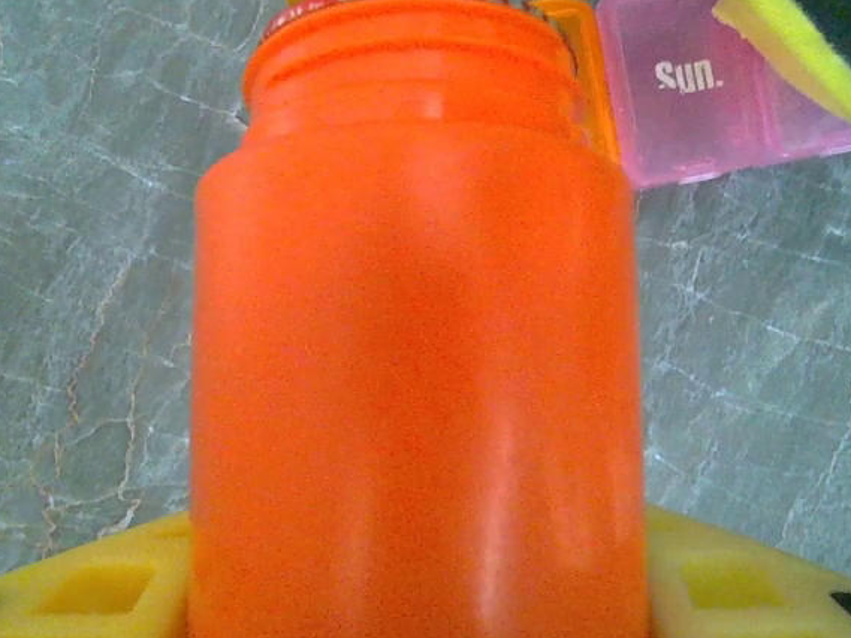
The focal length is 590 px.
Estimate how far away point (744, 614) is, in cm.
5.7
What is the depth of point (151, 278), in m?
0.140
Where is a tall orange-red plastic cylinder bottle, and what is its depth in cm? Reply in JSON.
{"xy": [418, 338], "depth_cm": 5.3}
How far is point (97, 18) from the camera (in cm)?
13.8
